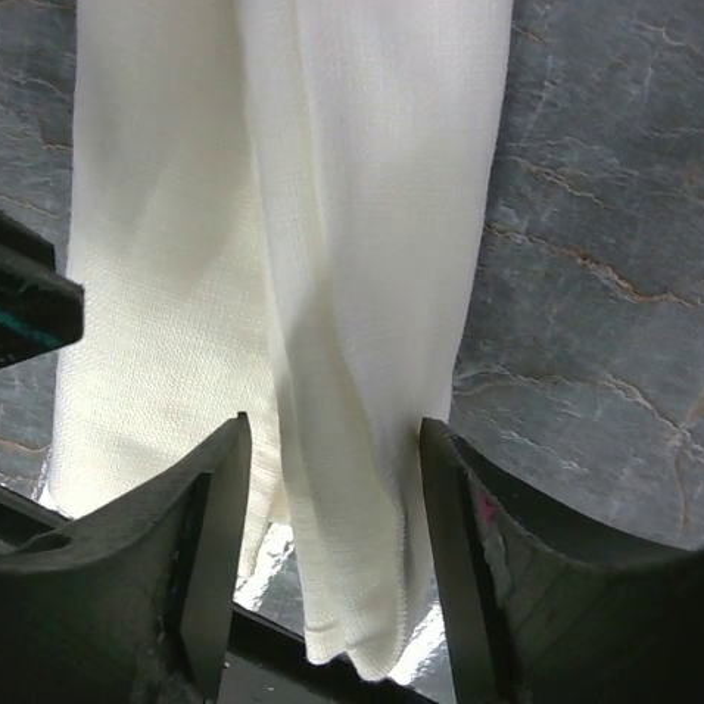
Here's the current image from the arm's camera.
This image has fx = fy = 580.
To line the gripper up with the cloth at [283, 152], it needs to move 0.010 meters to the left.
Along the tool axis, the cloth at [283, 152] sits beyond the tool tip by 0.031 meters.
